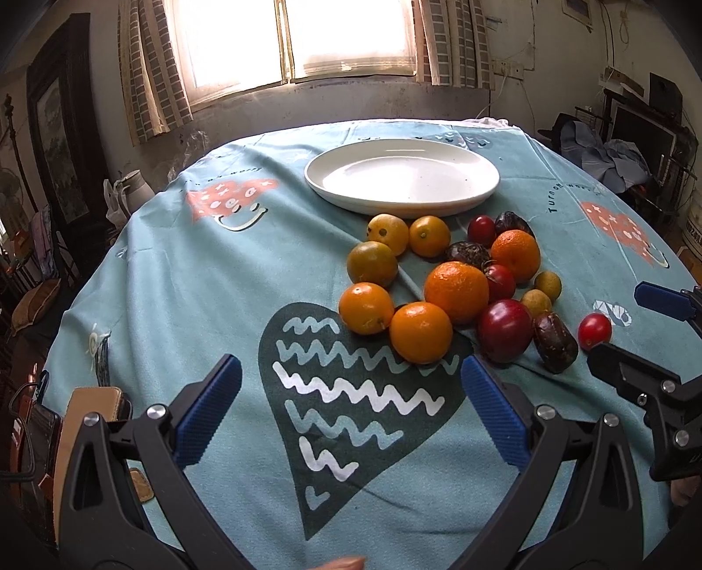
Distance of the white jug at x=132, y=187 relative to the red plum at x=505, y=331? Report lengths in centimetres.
113 centimetres

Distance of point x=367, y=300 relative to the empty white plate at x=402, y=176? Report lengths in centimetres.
25 centimetres

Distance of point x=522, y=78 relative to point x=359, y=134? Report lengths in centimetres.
108 centimetres

